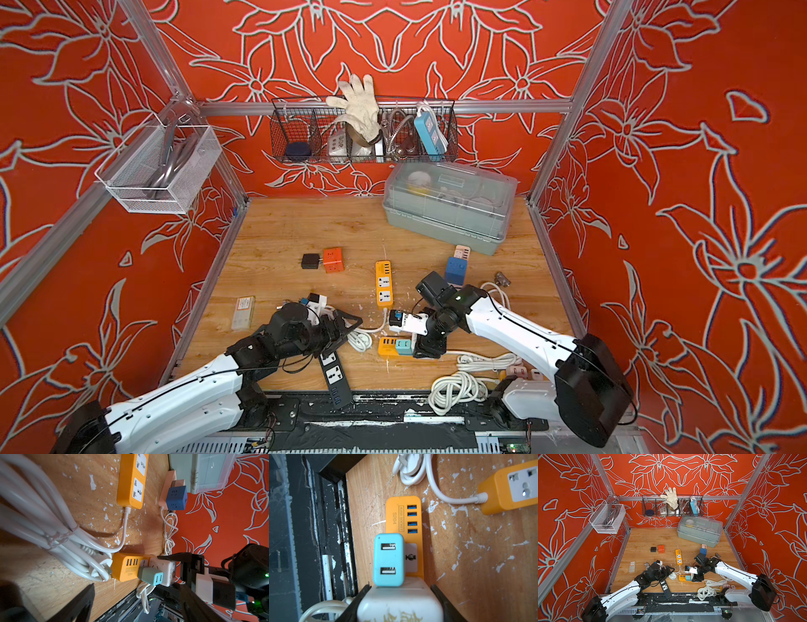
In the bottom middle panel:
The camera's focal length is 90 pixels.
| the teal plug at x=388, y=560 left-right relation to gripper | left |
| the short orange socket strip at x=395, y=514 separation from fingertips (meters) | 0.088 |
